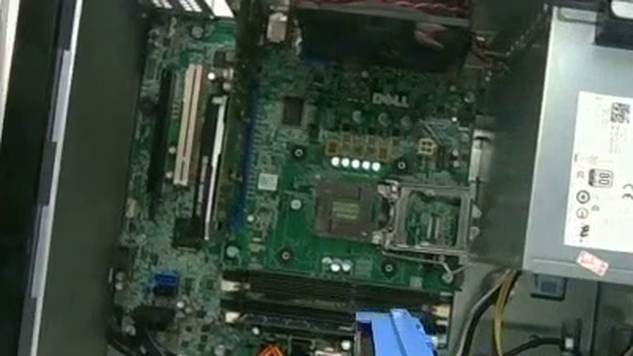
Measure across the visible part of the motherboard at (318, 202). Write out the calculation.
Actual size ≈ 24.5 cm
Opposite edges: (131, 176), (471, 225)
Size in the image = √((471 − 131)² + (225 − 176)²) = 344 px
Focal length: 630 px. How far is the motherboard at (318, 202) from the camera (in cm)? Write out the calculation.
Depth = focal length × actual size ÷ size in the image = 630 × 24.5 ÷ 344 = 44.9 cm
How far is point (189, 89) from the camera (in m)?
0.438
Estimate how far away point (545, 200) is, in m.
0.313
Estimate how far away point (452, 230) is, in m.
0.451
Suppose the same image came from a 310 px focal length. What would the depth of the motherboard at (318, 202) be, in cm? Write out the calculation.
Depth = focal length × actual size ÷ size in the image = 310 × 24.5 ÷ 344 = 22.1 cm
